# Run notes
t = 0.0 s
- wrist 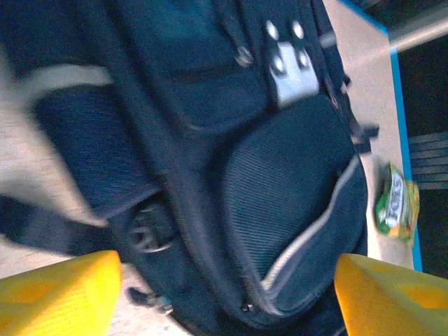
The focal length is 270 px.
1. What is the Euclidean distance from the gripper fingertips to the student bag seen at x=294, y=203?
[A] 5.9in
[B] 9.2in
[A] 5.9in
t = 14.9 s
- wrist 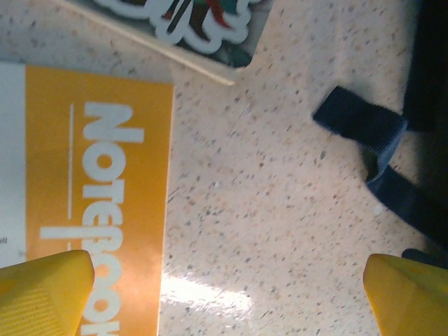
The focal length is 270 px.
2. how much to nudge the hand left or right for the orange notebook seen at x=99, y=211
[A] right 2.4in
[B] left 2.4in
[B] left 2.4in
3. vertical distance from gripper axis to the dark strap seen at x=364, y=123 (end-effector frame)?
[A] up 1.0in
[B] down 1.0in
[A] up 1.0in
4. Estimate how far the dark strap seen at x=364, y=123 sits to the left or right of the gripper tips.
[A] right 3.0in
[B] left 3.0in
[A] right 3.0in
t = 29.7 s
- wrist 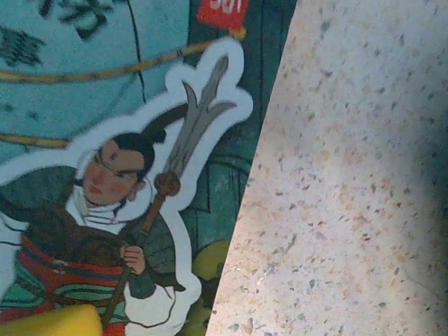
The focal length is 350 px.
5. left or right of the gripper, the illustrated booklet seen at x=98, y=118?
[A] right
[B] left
[B] left
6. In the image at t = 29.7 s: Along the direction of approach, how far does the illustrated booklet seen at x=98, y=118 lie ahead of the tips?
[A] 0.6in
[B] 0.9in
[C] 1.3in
[C] 1.3in
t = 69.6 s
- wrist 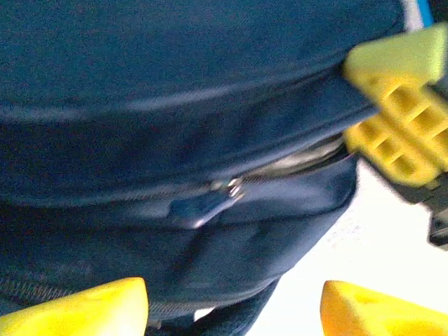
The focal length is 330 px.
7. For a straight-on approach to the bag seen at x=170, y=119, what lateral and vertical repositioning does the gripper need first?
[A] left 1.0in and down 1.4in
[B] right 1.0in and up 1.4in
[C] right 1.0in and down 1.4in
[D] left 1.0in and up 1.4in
[D] left 1.0in and up 1.4in
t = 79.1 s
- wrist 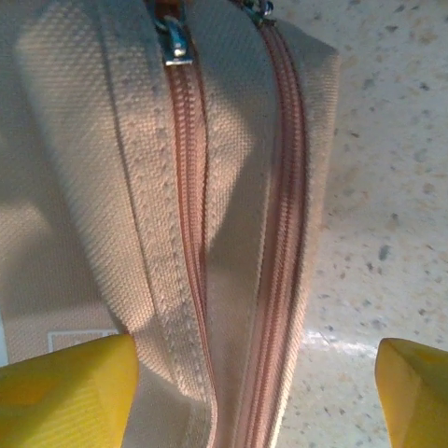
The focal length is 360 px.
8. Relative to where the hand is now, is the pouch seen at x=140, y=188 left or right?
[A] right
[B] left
[B] left
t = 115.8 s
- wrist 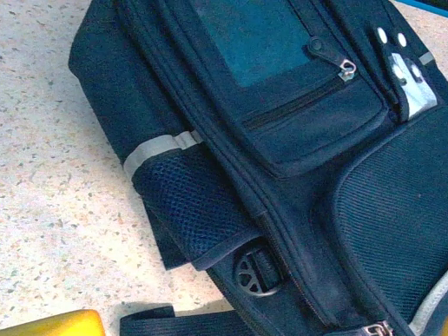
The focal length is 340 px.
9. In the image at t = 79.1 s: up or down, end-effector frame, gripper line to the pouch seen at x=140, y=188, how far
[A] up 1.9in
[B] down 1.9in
[A] up 1.9in
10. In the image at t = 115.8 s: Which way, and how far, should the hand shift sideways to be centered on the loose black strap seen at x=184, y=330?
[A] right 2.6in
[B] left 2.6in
[B] left 2.6in
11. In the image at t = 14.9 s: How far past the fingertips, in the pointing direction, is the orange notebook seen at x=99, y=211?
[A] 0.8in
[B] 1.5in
[B] 1.5in
